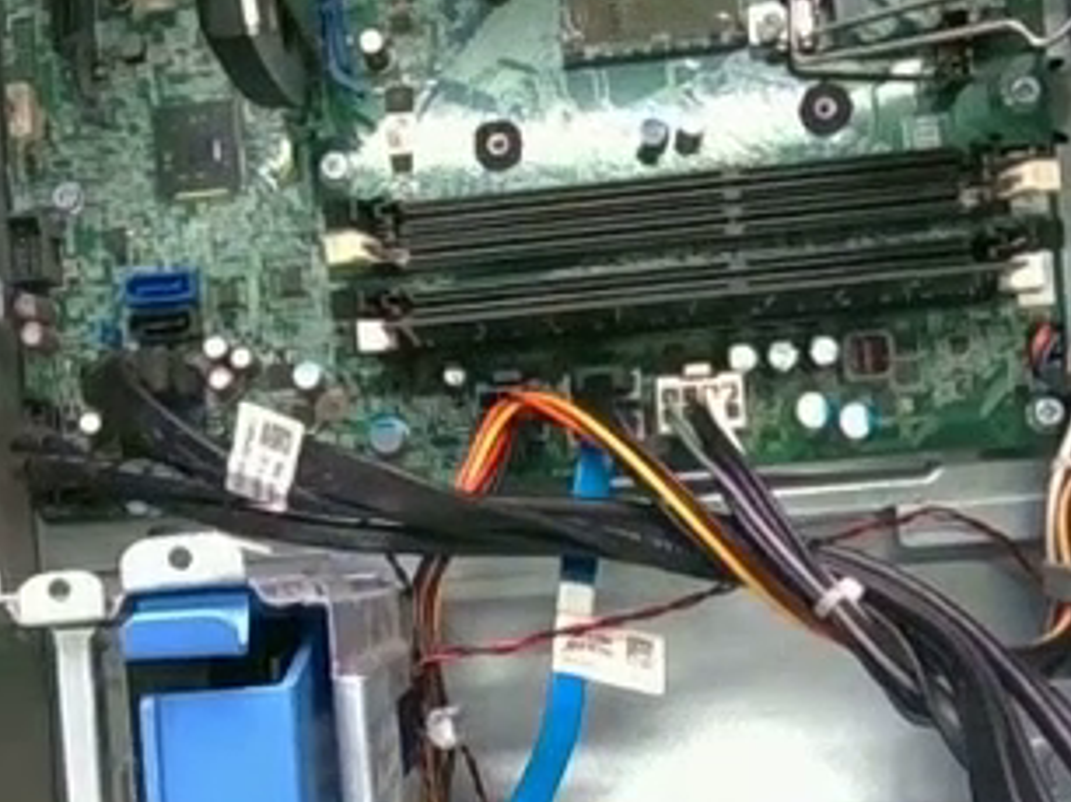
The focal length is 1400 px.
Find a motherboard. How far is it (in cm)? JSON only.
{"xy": [449, 68], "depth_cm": 32.8}
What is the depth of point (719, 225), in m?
0.31
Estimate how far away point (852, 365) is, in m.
0.31
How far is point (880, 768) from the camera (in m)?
0.34
